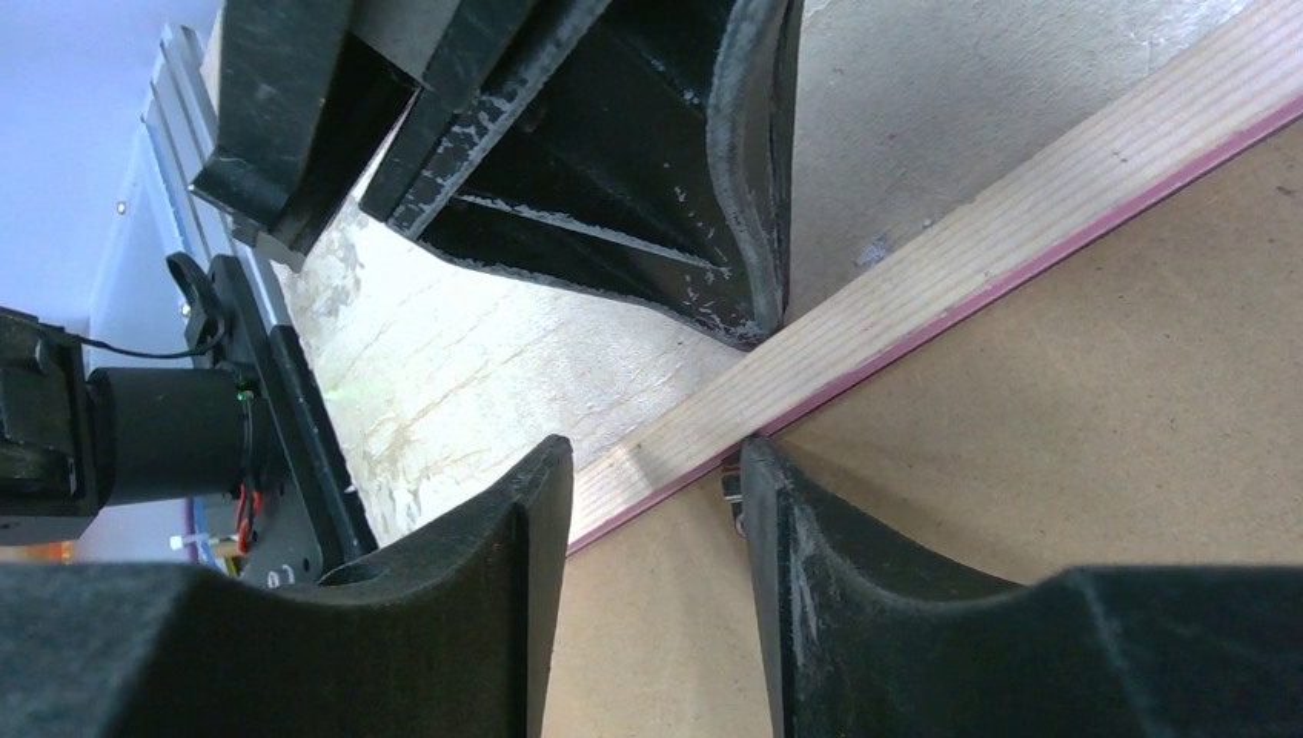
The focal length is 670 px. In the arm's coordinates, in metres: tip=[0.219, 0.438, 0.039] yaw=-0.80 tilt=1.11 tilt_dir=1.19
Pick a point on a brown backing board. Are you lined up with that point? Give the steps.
Brown backing board: pixel (1079, 434)
Spot straight below the gripper: (689, 446)
Error right in the image ≈ 0.078 m
Error up in the image ≈ 0.004 m
Image right, in the arm's axes = (cos(yaw), sin(yaw)) = (cos(-0.80), sin(-0.80)) = (0.697, -0.717)
Image up, in the arm's axes = (-sin(yaw), cos(yaw)) = (0.717, 0.697)
Move = error right * image right + error up * image up = 0.078 * (0.697, -0.717) + 0.004 * (0.717, 0.697) = (0.057, -0.053) m
New position = tip + move = (0.219, 0.438) + (0.057, -0.053) = (0.276, 0.385) m
Distance to move = sqrt(0.057^2 + (-0.053)^2) = 0.078 m
Lined up (within 0.02 m)? 0.078 >= 0.02, so no
